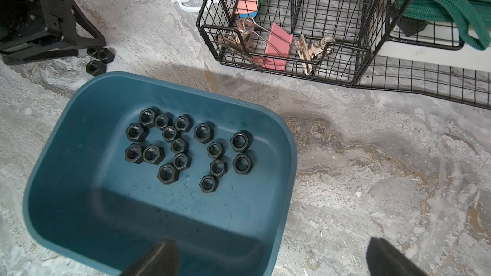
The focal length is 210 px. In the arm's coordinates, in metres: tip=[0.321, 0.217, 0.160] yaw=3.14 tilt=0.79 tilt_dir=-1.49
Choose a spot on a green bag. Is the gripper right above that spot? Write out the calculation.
Green bag: pixel (480, 8)
Going straight down, the gripper lands at: (283, 229)
Gap right in the picture ~ 0.163 m
Gap up in the picture ~ 0.160 m
Picture right, in the arm's axes = (cos(yaw), sin(yaw)) = (cos(3.14), sin(3.14)) = (-1.000, 0.002)
Picture up, in the arm's axes = (-sin(yaw), cos(yaw)) = (-0.002, -1.000)
Move = gap right * picture right + gap up * picture up = 0.163 * (-1.000, 0.002) + 0.160 * (-0.002, -1.000) = (-0.163, -0.160) m
Target = tip + move = (0.321, 0.217) + (-0.163, -0.160) = (0.158, 0.057) m
Distance to move = sqrt((-0.163)**2 + (-0.160)**2) = 0.228 m
Lined up (within 0.02 m)? 0.228 >= 0.02, so no
